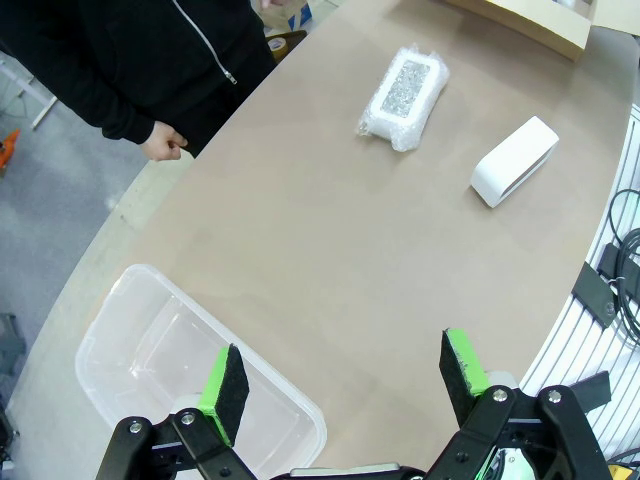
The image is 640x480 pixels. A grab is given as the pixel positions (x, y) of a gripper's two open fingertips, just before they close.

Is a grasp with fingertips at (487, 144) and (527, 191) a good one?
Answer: Yes

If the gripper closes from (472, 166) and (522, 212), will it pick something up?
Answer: No

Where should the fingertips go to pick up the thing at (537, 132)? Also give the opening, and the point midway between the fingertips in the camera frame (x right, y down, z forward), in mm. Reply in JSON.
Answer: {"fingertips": [[496, 144], [532, 179]], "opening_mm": 69, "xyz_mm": [263, -111, 428]}

